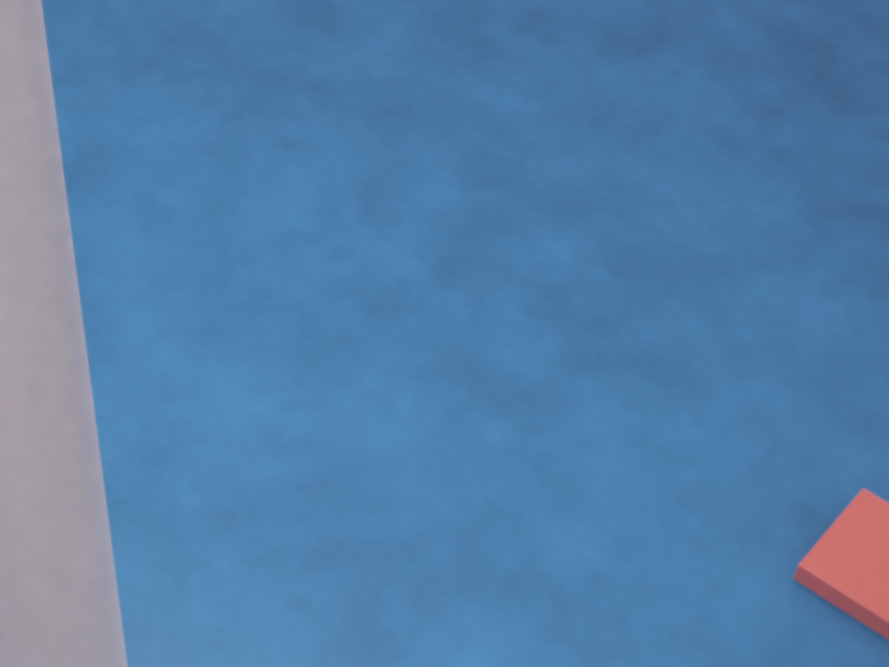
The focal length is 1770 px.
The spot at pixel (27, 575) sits 47 cm from the camera.
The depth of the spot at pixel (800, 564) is 91 cm.
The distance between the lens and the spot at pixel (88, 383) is 46 cm.
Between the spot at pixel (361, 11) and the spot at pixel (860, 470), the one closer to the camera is the spot at pixel (860, 470).
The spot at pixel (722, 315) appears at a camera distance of 105 cm.
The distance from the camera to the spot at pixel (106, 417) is 94 cm.
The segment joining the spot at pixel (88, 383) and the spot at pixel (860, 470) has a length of 61 cm.
